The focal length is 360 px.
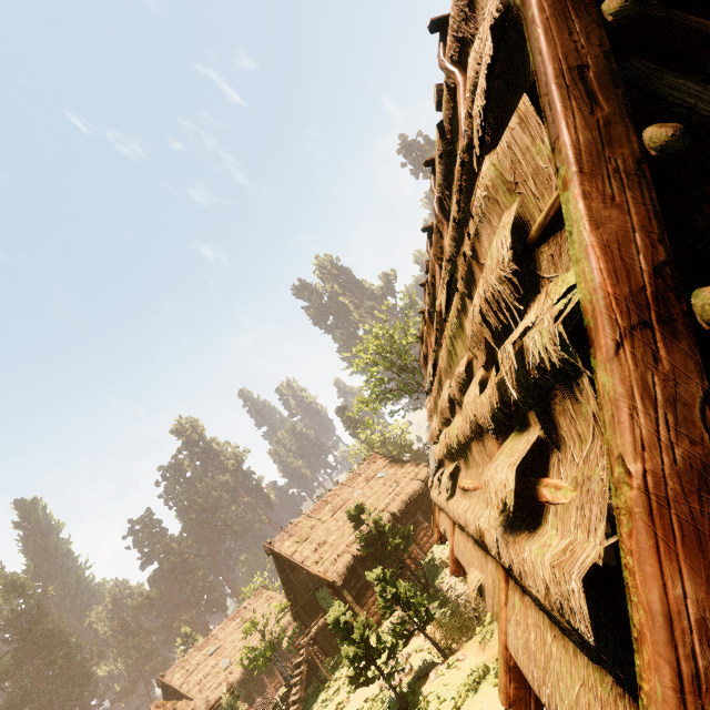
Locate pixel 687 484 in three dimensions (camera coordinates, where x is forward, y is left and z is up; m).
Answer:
(1.22, -1.14, -0.44)

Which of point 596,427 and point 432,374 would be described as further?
point 432,374

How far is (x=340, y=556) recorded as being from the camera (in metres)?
21.9

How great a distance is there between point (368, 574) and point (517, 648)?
13.0 meters

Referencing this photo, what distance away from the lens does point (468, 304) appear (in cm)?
425

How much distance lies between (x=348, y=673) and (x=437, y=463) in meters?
15.6

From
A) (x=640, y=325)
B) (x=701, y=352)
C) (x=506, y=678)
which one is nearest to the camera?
(x=640, y=325)

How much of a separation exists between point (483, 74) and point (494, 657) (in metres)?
14.1

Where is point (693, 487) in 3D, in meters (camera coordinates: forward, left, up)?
(1.21, -1.16, -0.45)

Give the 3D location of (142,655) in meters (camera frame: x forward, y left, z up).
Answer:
(59.03, 35.33, -49.90)

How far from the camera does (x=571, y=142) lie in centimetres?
176

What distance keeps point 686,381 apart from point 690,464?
1.00 feet

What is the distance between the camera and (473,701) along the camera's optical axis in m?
9.16

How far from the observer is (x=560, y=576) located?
59.5 inches

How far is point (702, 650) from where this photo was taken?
42.3 inches

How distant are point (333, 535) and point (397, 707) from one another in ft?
39.4

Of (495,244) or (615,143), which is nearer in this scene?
(615,143)

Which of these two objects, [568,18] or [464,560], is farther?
[464,560]

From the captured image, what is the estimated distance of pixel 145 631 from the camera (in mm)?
62531

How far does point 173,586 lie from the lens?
68812 mm

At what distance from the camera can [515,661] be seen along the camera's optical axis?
2.75m

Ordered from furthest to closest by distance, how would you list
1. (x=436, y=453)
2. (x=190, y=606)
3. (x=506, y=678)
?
(x=190, y=606) → (x=436, y=453) → (x=506, y=678)

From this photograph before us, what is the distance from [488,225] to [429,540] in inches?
1030
